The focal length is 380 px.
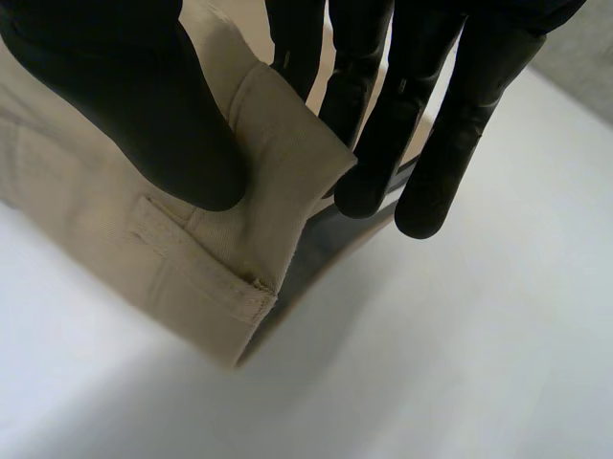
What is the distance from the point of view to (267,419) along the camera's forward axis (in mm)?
167

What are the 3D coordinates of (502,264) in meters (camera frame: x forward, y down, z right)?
(0.281, 0.029, 0.149)

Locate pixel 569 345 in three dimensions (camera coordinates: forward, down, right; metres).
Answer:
(0.254, 0.081, 0.181)

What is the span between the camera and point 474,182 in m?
0.333

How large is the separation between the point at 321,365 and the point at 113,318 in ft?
0.333

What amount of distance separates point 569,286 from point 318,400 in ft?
0.759

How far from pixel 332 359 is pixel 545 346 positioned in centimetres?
15.4

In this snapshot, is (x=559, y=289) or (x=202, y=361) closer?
(x=202, y=361)

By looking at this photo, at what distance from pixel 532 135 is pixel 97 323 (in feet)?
1.540

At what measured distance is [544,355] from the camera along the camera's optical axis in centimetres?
24.2

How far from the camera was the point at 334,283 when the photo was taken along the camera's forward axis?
225 mm

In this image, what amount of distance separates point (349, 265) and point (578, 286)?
19.7cm

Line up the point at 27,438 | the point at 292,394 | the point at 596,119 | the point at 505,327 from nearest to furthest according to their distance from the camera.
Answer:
the point at 27,438 → the point at 292,394 → the point at 505,327 → the point at 596,119

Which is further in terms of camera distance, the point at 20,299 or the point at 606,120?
the point at 606,120

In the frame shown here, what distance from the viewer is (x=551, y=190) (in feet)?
1.216

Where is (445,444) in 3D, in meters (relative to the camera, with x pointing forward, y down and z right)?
(0.187, 0.109, 0.071)

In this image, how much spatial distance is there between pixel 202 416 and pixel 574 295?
0.926 feet

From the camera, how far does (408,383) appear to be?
19.9cm

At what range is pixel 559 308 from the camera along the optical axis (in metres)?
0.272

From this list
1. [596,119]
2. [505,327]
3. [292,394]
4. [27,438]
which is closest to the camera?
[27,438]

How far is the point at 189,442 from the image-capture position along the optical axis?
15.1 centimetres

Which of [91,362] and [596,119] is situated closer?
[91,362]

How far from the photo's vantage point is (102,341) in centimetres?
16.4
